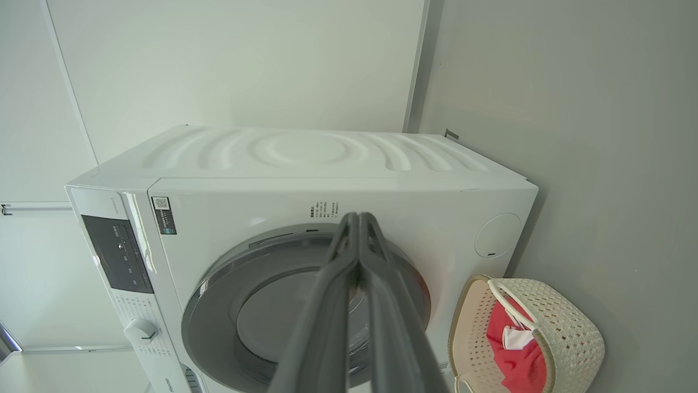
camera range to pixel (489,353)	0.56 m
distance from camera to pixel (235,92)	0.80 m
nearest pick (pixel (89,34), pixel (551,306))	Pixel (551,306)
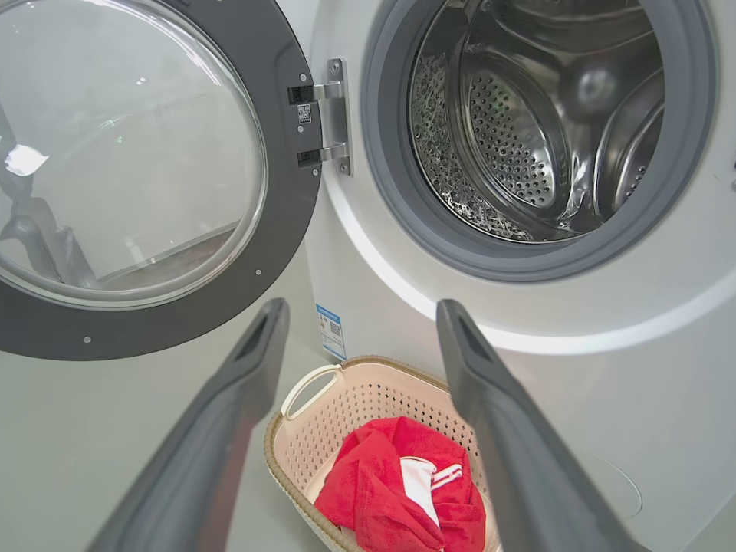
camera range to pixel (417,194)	0.50 m
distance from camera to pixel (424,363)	0.53 m
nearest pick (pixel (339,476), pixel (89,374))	Pixel (339,476)
